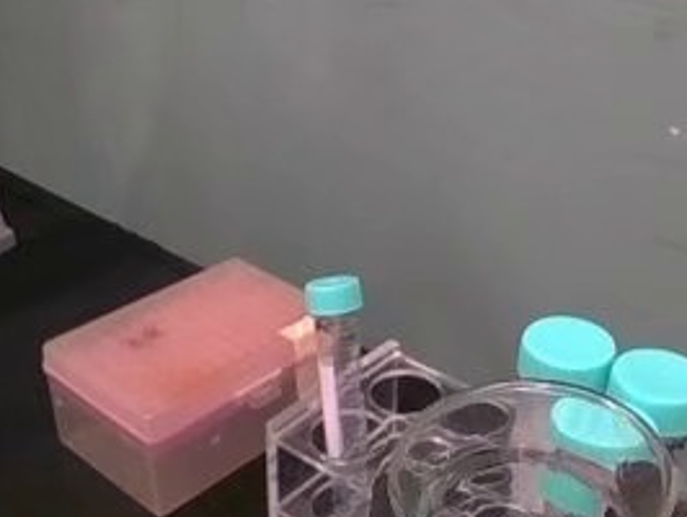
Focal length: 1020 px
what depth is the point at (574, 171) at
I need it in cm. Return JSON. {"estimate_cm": 77.1}
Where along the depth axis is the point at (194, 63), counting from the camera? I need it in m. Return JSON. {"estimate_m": 1.041}
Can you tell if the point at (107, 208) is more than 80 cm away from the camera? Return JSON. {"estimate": true}
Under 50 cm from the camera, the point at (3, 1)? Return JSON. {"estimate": false}
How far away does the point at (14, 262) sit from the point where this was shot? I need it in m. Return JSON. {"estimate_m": 0.661}
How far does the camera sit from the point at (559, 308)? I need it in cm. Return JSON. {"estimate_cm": 83.5}
